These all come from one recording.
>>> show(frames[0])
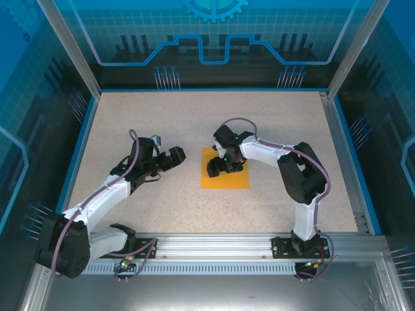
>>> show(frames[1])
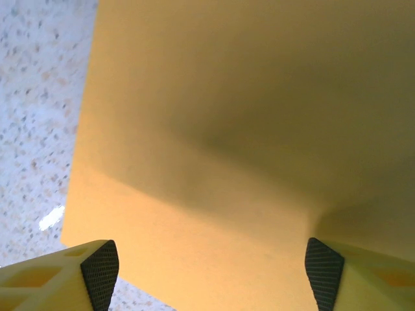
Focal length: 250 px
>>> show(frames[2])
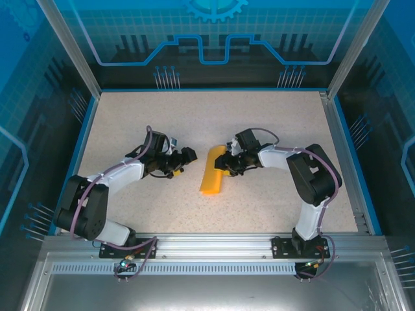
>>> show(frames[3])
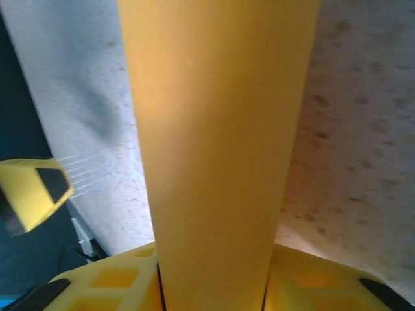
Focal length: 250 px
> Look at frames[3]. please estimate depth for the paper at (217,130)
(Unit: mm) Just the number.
49
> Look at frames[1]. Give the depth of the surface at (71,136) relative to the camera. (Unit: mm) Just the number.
118
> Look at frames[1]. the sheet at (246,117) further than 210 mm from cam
no
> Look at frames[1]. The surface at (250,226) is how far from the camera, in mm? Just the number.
105
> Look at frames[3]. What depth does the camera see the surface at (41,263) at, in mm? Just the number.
661
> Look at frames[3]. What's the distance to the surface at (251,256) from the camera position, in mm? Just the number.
63
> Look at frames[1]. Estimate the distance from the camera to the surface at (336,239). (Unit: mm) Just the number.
96
